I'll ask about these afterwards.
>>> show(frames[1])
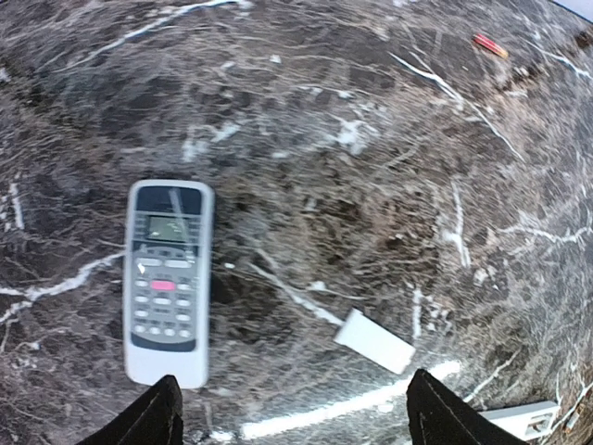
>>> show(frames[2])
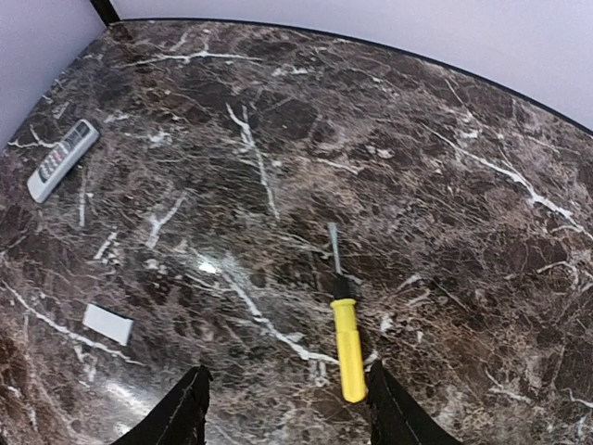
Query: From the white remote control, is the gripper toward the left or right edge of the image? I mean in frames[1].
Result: right
